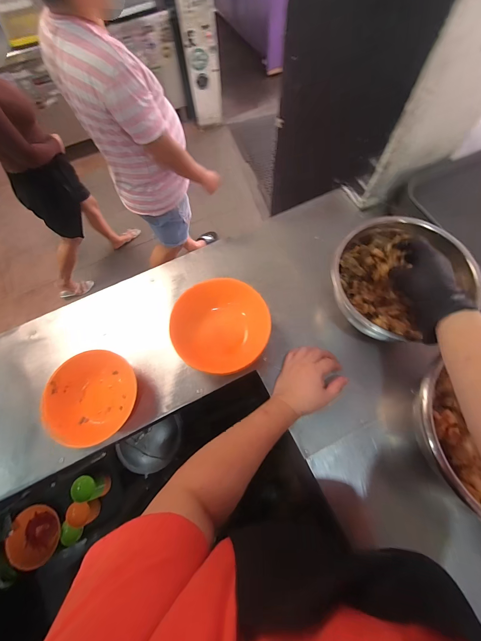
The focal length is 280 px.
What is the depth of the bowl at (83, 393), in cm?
49.0
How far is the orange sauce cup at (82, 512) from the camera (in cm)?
86.3
